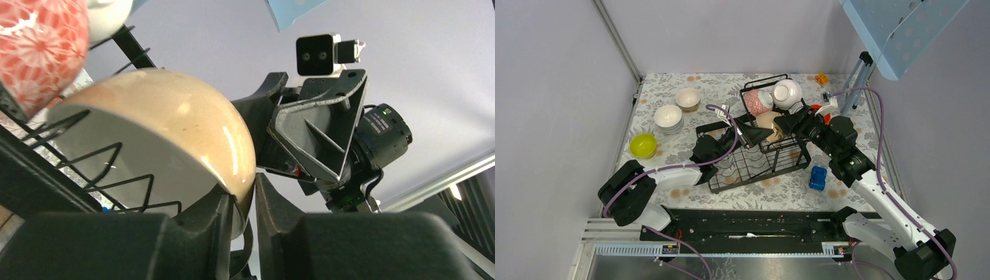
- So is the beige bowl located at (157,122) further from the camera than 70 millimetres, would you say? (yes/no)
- Yes.
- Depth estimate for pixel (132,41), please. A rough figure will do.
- 241 millimetres.
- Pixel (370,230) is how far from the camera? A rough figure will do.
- 33 millimetres.
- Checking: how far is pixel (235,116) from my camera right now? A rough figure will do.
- 130 millimetres.
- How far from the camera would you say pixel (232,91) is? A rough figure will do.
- 668 millimetres.
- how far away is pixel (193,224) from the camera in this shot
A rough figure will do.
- 72 millimetres.
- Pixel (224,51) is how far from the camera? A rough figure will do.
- 638 millimetres.
